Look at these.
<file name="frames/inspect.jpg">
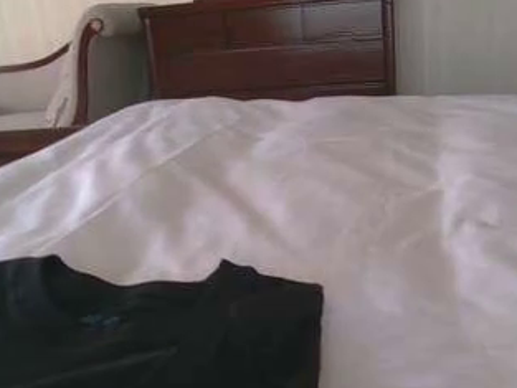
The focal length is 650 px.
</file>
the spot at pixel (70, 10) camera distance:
146.8 in
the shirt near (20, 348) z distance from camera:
18.1 in
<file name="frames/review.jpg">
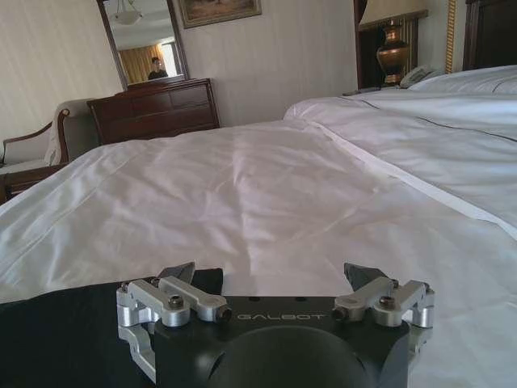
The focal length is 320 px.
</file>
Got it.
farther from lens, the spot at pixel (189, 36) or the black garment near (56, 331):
the spot at pixel (189, 36)
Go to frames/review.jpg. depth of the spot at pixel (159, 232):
22.7 in
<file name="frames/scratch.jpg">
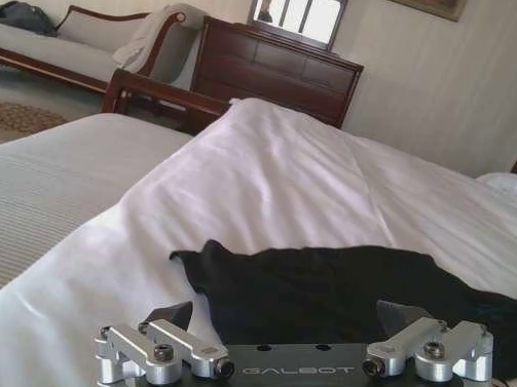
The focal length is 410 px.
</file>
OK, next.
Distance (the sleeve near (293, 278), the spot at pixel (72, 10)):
143.8 in
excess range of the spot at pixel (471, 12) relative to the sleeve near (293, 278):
106.0 in
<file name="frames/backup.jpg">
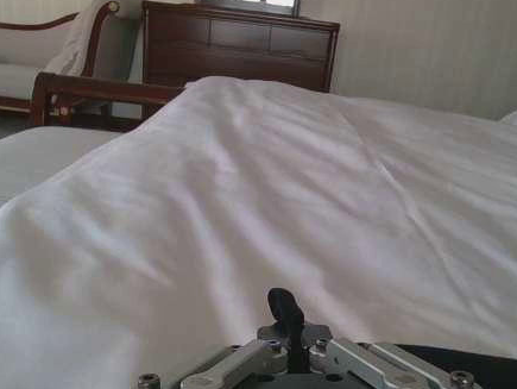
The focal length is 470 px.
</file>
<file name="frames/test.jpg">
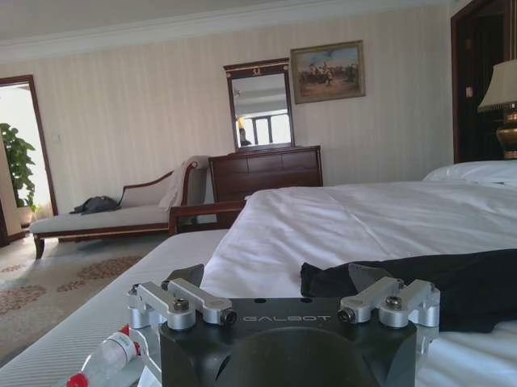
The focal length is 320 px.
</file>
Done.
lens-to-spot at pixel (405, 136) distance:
144.2 in
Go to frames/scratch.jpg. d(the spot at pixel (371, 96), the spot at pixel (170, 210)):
125.5 in
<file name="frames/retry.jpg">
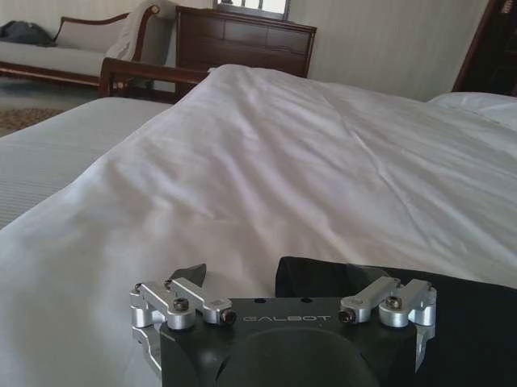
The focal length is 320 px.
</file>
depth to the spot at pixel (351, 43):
122.4 in
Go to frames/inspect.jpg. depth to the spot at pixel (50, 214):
30.6 in
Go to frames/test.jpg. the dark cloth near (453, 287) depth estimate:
17.3 in
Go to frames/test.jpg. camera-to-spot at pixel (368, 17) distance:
138.6 in
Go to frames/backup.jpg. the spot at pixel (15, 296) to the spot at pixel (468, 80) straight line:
142.0 in
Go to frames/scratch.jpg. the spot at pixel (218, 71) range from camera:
118.2 in
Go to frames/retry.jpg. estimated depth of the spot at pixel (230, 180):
14.4 in
